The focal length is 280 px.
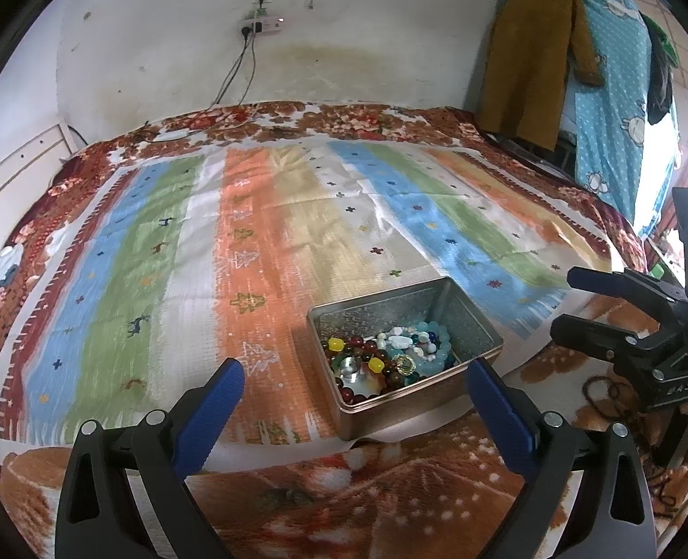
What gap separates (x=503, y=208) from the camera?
60.6 cm

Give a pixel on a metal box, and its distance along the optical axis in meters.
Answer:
(468, 312), 0.233 meters

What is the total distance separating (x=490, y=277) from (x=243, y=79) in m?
1.165

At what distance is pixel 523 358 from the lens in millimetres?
229

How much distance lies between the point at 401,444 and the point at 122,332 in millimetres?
317

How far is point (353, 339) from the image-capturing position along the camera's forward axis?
0.257 metres

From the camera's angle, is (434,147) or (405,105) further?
(405,105)

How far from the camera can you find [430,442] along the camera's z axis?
0.158 metres

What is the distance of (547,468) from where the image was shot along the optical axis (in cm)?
4.1

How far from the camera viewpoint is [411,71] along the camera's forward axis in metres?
1.046

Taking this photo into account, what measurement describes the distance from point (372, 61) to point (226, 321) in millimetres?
1280

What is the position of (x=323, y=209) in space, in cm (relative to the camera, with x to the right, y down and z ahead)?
(-3.8, -12.6, 48.5)

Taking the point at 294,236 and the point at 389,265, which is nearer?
the point at 389,265

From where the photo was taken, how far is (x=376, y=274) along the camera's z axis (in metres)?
0.363

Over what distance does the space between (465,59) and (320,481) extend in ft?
5.636

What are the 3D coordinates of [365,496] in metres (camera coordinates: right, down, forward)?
(0.009, 0.104, 0.103)

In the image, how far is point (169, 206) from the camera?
46.6 centimetres

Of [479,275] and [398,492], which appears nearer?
[398,492]
